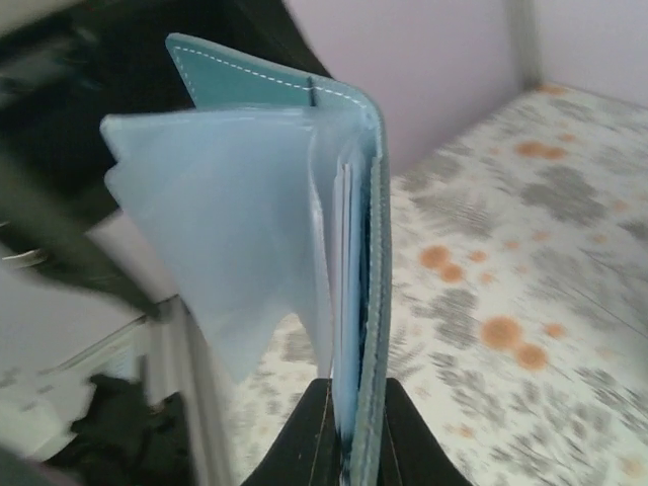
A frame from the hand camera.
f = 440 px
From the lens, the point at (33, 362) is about 28.8 inches away.
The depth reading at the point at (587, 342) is 15.7 inches.
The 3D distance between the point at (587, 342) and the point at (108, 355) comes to 26.8 inches.
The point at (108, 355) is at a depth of 28.1 inches.
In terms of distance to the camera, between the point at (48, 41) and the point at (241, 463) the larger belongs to the point at (241, 463).
